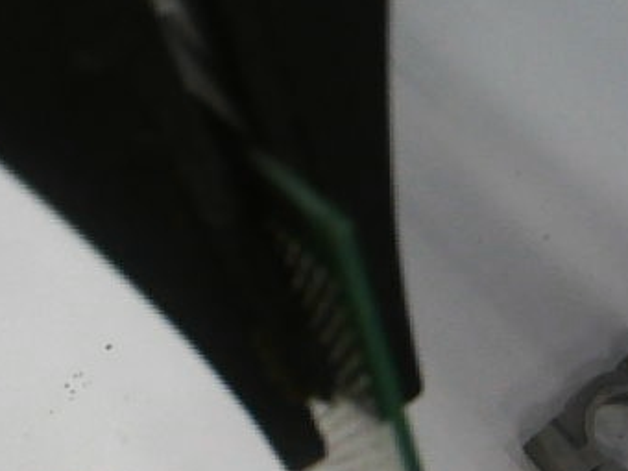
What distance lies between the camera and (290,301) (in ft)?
0.258

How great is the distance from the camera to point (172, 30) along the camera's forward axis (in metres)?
0.065

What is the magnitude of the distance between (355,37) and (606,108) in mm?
277

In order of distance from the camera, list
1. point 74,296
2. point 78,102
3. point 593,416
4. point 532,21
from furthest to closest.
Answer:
point 532,21 > point 74,296 > point 593,416 > point 78,102

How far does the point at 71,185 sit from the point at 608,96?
0.289 m

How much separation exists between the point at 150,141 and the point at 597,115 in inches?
11.13

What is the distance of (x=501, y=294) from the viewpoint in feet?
0.948

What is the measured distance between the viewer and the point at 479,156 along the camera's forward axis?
31.4cm

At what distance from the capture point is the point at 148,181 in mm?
69

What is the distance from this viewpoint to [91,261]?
0.963ft

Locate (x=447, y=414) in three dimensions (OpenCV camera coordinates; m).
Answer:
(0.041, 0.054, 0.270)

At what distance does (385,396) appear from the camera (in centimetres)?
8.2

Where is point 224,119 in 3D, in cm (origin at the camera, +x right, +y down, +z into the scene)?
(-0.7, -0.9, 6.9)

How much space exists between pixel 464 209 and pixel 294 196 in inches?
9.48

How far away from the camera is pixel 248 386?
0.085 m

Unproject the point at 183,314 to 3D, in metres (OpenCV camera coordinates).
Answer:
(-0.011, 0.007, 0.079)

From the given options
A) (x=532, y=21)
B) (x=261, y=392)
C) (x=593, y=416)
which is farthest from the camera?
(x=532, y=21)

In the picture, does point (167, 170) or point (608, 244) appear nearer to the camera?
point (167, 170)

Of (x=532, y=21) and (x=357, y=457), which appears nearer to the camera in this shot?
(x=357, y=457)

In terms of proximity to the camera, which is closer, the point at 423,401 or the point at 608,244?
the point at 423,401

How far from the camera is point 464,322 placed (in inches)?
11.18

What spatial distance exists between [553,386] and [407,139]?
0.328ft

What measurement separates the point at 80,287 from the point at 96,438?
0.050 meters
